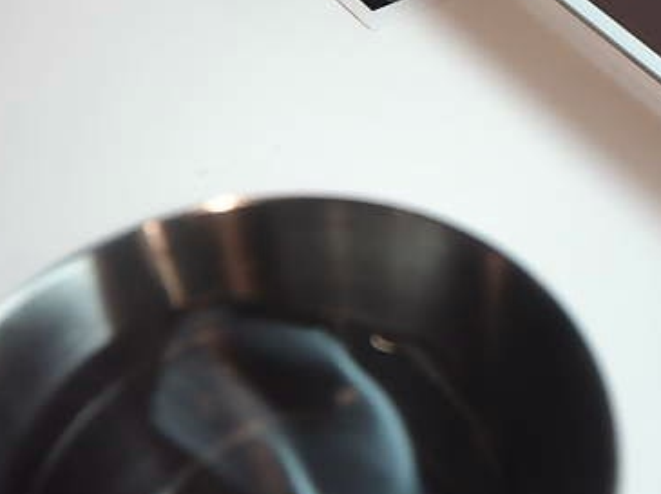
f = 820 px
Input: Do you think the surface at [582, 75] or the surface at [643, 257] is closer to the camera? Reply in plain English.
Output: The surface at [643, 257] is closer.
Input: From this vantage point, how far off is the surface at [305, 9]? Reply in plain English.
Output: It's 53.4 centimeters away.
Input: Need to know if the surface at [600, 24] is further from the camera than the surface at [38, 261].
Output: yes
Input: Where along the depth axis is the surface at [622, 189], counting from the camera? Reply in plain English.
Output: It's about 49.2 centimeters away.
